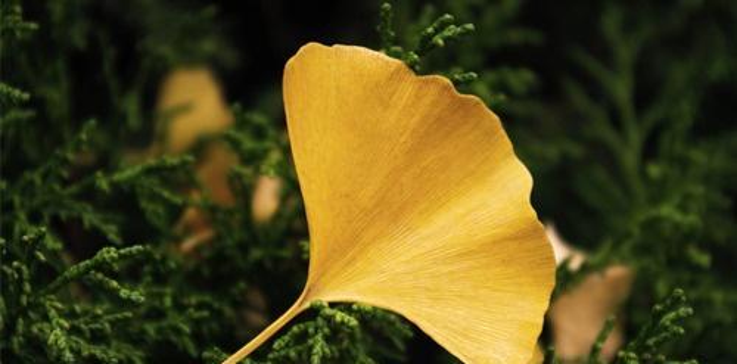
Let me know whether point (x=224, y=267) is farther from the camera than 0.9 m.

nope

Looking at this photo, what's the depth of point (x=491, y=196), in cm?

Roughly 29.5 cm from the viewpoint.

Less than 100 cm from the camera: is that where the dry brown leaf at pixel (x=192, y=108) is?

yep

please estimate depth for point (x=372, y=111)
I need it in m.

Roughly 0.298 m from the viewpoint.

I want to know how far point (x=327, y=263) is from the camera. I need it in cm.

I'd say 30.0 cm.

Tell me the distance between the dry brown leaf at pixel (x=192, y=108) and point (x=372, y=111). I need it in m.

Approximately 0.124 m.

